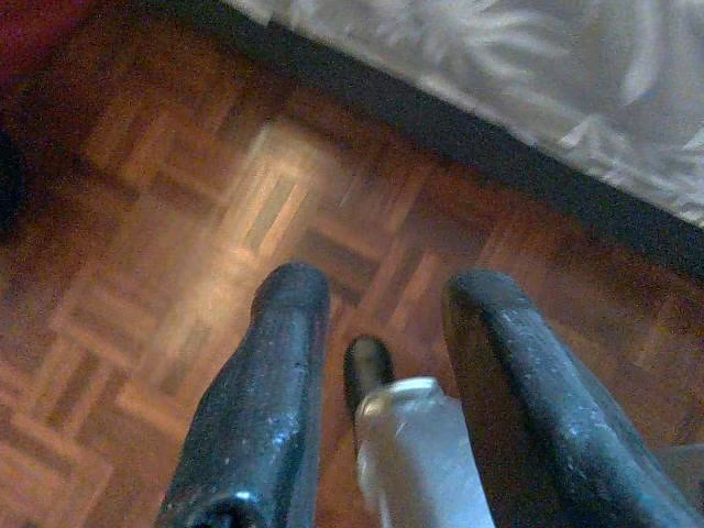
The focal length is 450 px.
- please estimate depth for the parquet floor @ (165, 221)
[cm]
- 69.3 centimetres.
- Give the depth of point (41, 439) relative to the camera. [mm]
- I'd say 659 millimetres.
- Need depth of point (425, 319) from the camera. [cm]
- It's roughly 68.2 centimetres from the lens.
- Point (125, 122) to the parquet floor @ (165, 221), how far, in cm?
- It's about 18.0 centimetres.
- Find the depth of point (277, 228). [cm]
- The depth is 68.9 centimetres.
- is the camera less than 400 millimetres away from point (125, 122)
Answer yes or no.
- No
